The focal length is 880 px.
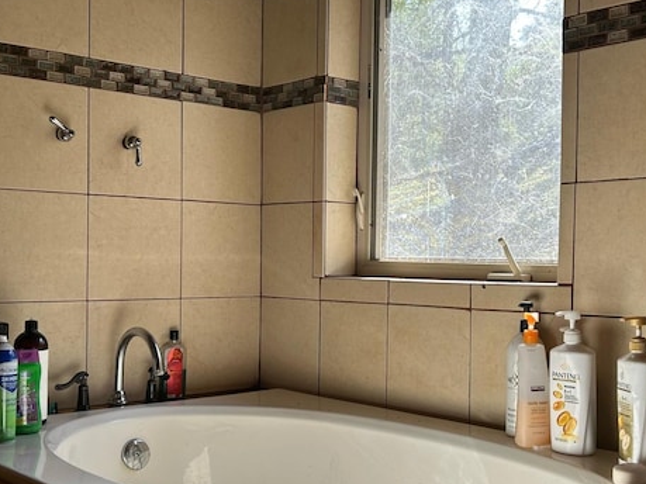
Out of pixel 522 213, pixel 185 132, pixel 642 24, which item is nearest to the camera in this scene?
pixel 642 24

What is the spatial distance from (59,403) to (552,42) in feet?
5.40

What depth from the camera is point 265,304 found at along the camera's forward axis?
294 cm

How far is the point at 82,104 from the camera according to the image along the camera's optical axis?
8.29 ft

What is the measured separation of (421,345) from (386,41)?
0.98 m

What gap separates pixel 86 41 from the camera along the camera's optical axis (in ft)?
8.32

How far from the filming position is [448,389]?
7.66 feet

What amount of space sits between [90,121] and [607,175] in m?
1.43

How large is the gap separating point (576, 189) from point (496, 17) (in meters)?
0.63

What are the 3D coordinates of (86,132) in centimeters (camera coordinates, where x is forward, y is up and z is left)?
(254, 31, 67)

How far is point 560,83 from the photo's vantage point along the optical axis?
2237 millimetres

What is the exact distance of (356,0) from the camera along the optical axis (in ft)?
9.26

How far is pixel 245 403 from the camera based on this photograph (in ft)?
8.37

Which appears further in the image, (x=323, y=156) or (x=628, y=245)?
(x=323, y=156)

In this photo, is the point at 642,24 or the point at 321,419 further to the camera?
the point at 321,419

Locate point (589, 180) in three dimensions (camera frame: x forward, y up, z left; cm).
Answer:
(202, 14, -61)

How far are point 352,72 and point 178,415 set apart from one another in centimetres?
119

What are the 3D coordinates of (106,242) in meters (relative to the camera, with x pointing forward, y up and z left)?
(2.58, 0.00, 0.63)

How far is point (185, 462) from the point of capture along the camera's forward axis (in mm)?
2403

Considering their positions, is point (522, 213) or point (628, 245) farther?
point (522, 213)

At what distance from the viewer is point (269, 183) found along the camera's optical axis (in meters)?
2.93

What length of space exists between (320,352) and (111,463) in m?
0.74

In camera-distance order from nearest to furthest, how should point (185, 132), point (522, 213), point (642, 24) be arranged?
point (642, 24), point (522, 213), point (185, 132)
